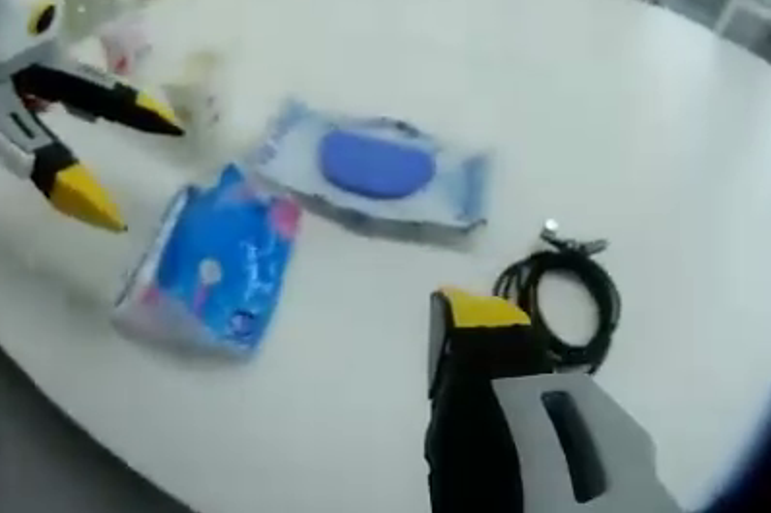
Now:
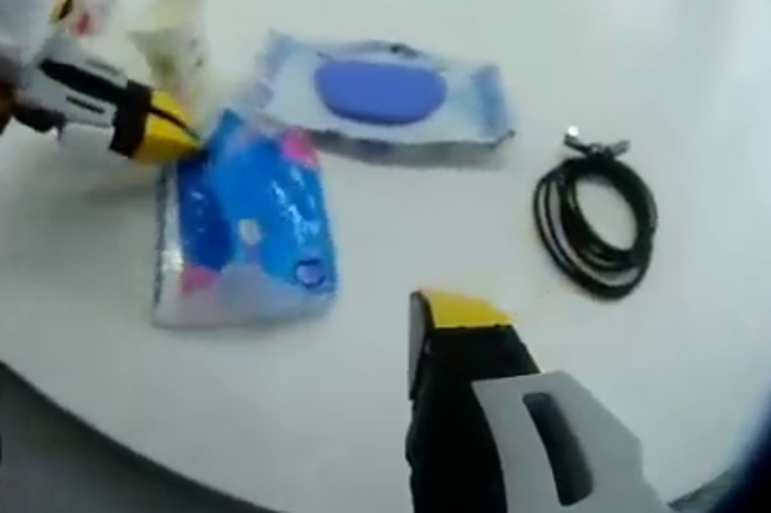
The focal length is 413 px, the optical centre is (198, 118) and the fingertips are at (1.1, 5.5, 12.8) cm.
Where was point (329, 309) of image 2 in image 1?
[254, 358]
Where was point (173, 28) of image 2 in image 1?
[196, 84]
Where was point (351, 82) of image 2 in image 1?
[349, 153]
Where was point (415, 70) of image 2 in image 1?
[411, 150]
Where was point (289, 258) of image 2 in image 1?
[231, 306]
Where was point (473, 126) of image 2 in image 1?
[451, 210]
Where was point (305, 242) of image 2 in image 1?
[251, 298]
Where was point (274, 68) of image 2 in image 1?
[282, 131]
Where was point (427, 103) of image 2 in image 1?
[413, 182]
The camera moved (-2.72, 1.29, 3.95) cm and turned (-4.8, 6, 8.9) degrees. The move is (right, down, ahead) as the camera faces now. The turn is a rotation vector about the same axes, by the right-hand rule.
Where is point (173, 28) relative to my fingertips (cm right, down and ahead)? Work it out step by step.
Same point in image 1: (196, 84)
Lens distortion: small
Corrected for the turn = (196, 84) rotated by (4.8, -6, -8.9) degrees = (144, 53)
Shift in x = 144 - 173 = -29 px
Pixels from centre = 144 - 198 = -54 px
Depth = (focal length * move right - pixels from centre * move ahead) / shift = (413 * (-2.72) - (-54) * 3.95) / (-29) = (-1123.36 - (-213.3)) / (-29) = -910.06 / (-29) = 31.4 cm
Right of the camera ≈ -1.9 cm
Down from the camera ≈ -7.0 cm
From the fingertips = (right, down, depth) - fingertips = (-1.9, -7.0, 31.4) - (1.1, 5.5, 12.8) = (-3.0, -12.5, 18.6) cm
Is that point where the fingertips would close? no
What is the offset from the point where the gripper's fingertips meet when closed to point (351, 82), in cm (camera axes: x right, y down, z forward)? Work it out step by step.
Same point in image 1: (349, 153)
Lens distortion: small
Corrected for the turn = (349, 153) rotated by (4.8, -6, -8.9) degrees = (302, 98)
Shift in x = 302 - 351 = -49 px
Pixels from centre = 302 - 198 = 104 px
Depth = (focal length * move right - pixels from centre * move ahead) / shift = (413 * (-2.72) - 104 * 3.95) / (-49) = (-1123.36 - 410.8) / (-49) = -1534.16 / (-49) = 31.3 cm
Right of the camera ≈ 12.2 cm
Down from the camera ≈ -2.9 cm
From the fingertips = (right, down, depth) - fingertips = (12.2, -2.9, 31.3) - (1.1, 5.5, 12.8) = (11.1, -8.4, 18.5) cm
Is that point where the fingertips would close? no
